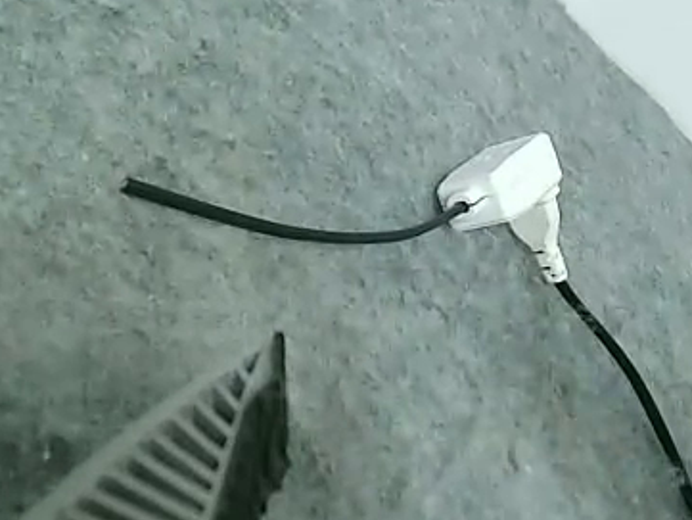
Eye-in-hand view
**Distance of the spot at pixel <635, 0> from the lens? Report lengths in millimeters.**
466 mm

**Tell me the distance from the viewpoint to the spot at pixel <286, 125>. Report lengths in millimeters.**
275 mm

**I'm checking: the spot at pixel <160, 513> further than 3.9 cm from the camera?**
Yes

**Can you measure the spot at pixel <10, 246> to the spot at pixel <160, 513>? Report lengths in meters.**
0.117 m

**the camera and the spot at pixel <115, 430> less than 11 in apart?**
Yes

